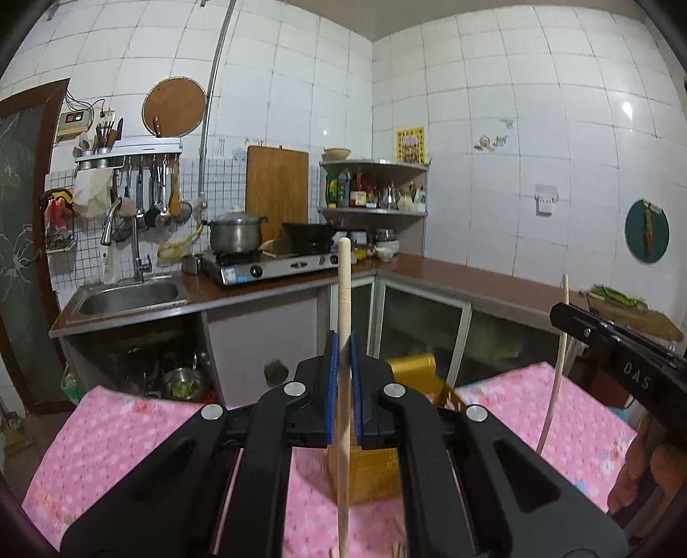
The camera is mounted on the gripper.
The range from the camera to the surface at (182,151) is 109.3 cm.
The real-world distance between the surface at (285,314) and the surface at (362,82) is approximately 194.5 cm.
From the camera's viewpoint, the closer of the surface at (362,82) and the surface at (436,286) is the surface at (436,286).
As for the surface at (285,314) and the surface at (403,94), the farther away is the surface at (403,94).
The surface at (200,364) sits 107.2 cm from the camera.
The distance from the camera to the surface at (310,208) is 174.4 cm.
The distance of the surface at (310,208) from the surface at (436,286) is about 100.5 cm.
